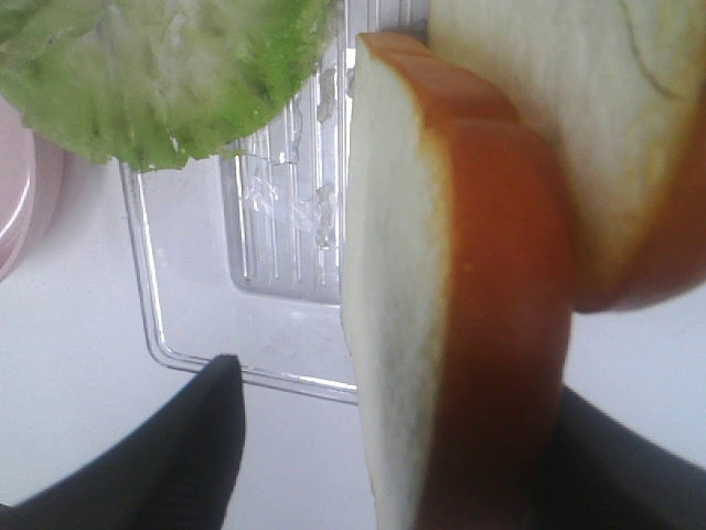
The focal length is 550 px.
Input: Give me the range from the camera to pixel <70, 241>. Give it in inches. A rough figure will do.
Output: 11 inches
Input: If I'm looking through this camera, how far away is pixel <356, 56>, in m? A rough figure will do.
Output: 0.19 metres
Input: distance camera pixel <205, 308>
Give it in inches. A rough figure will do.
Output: 10 inches
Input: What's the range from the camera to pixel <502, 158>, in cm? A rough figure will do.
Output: 8 centimetres
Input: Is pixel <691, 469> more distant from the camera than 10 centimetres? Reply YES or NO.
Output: NO
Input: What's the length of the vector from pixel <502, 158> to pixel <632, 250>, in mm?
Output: 22 millimetres
